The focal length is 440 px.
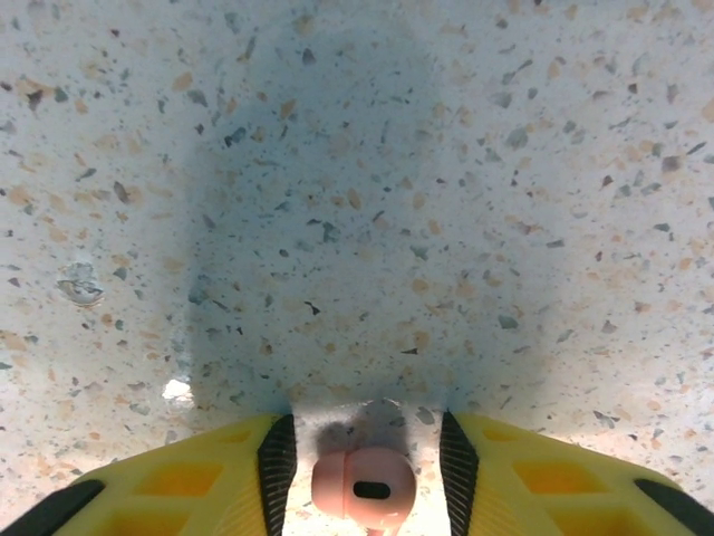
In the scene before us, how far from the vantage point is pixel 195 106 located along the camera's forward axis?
0.233ft

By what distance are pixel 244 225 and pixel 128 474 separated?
43mm

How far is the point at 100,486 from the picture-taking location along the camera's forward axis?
0.061 meters

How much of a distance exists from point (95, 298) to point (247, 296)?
0.028 meters

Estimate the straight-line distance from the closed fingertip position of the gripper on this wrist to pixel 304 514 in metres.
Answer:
0.026

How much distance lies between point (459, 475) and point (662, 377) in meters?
0.052

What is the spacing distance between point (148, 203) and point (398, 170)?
44 mm

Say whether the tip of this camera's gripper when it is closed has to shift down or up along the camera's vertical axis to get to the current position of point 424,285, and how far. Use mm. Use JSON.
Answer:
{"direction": "up", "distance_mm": 32}

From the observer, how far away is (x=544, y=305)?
0.086 m

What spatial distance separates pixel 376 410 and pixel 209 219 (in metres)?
0.051

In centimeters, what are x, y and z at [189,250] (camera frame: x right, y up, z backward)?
(-3.1, 0.4, -7.9)

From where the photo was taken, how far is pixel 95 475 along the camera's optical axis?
0.211 feet

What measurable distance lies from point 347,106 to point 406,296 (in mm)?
36

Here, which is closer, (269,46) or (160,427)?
(269,46)

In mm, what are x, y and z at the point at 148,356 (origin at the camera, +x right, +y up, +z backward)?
(-41, -17, -85)

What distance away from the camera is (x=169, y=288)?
0.266 feet

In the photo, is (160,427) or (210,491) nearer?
(210,491)

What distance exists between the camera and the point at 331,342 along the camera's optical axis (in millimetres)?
86

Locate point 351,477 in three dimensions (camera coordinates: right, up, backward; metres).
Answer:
(-0.001, -0.041, -0.086)

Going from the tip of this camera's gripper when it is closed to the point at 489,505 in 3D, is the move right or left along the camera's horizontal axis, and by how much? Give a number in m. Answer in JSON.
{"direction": "right", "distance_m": 0.017}

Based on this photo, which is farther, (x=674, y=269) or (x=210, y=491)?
(x=674, y=269)

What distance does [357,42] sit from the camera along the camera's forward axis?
0.069 meters

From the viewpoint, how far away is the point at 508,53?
71mm

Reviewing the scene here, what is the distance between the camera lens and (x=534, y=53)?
7.1 centimetres

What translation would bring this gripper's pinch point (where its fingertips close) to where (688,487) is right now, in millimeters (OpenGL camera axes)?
(78, -17, -10)
